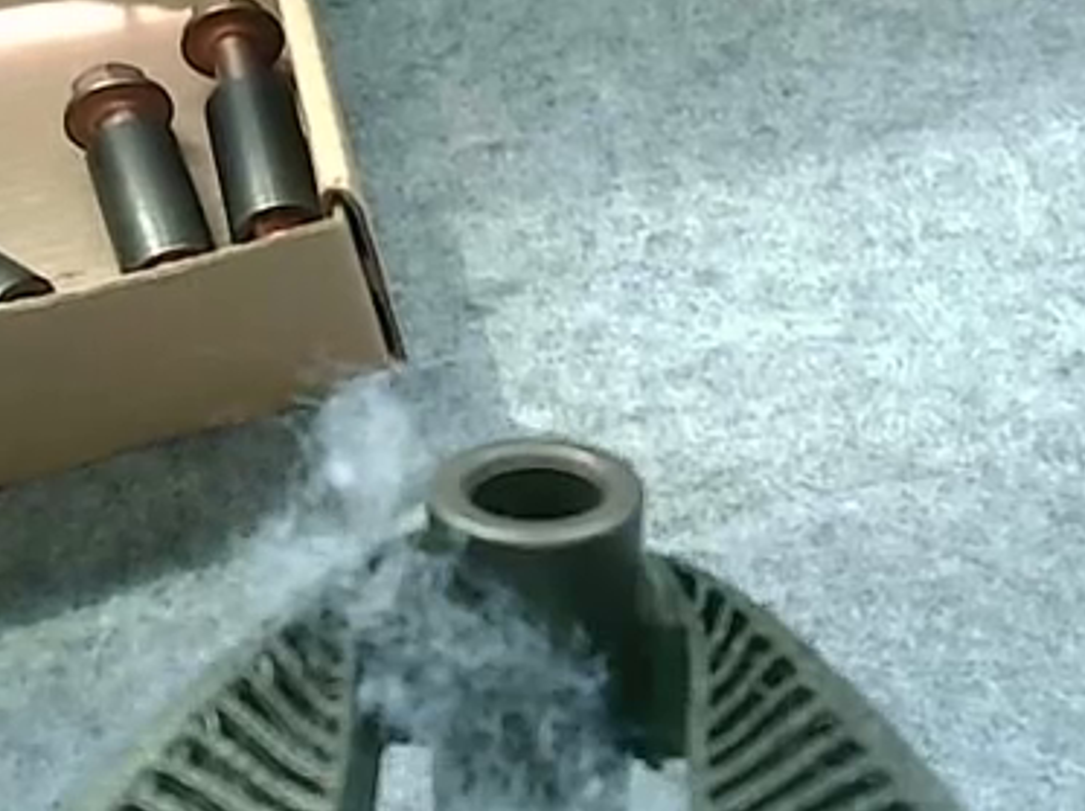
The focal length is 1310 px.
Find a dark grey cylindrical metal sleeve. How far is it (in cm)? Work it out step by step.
Location: (146, 199)
Edges: (100, 202), (186, 174)
Size in pixels = sqrt((186 - 100)^2 + (202 - 174)^2) = 90 px
True size ≈ 1.6 cm
Depth = focal length * true size / size in pixels = 1310 * 1.6 / 90 = 23.3 cm
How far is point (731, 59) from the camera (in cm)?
28.1
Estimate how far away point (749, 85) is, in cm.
27.7
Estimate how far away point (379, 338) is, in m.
0.23
